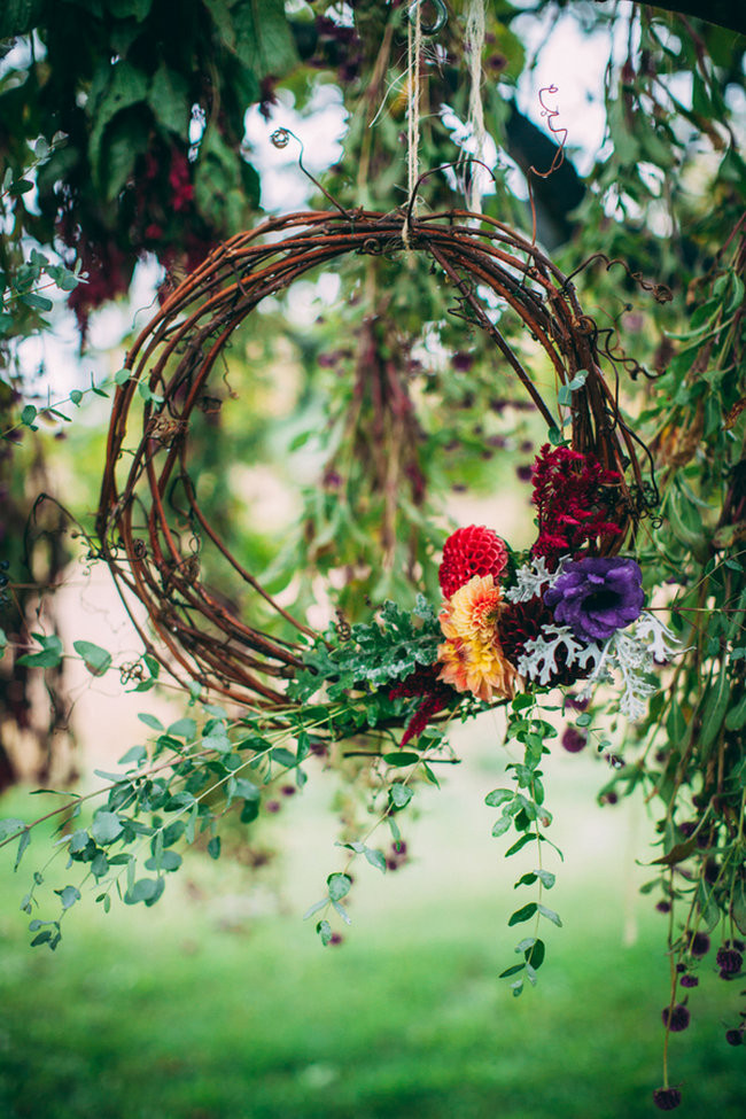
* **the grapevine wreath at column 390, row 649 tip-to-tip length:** 22 inches.
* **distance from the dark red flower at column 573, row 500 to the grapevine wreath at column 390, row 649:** 7 inches.
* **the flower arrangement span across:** 9 inches.
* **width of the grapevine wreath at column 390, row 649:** 15 inches.
